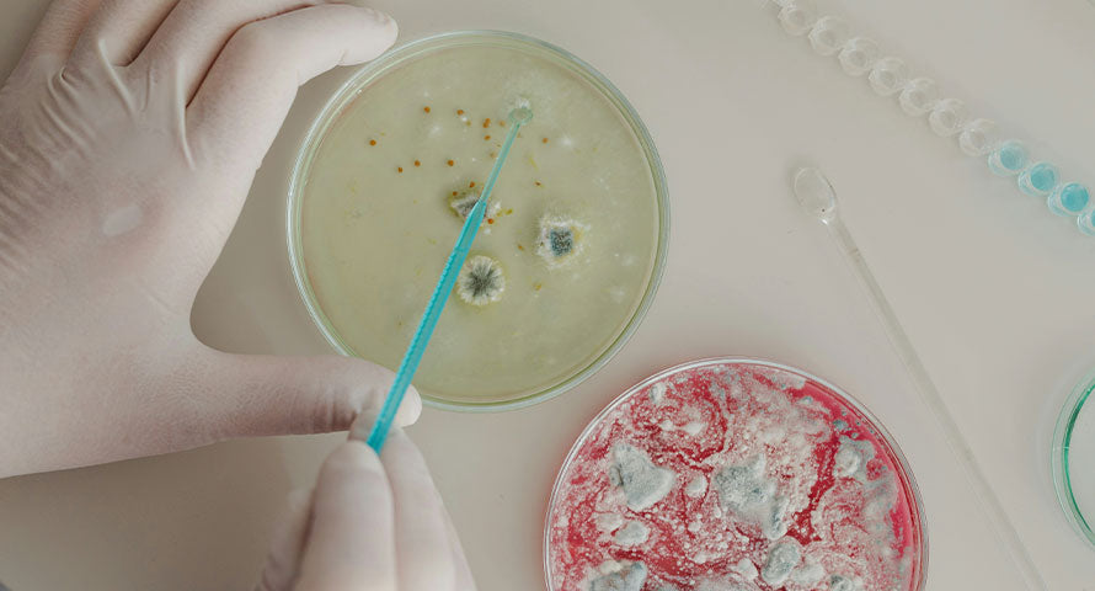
Which is the far one, the petri dish rim near <407, 56> or the blue inoculation loop near <442, 289>? Tell me briefly.
Answer:
The petri dish rim is more distant.
Quick one: depth of the petri dish near <528, 230>? Tell me briefly.
Answer:
It's 24.8 centimetres away.
How far is the spot at <864, 115> from where the picture was taken? Tell me briefly.
Answer:
That's 25.5 centimetres.
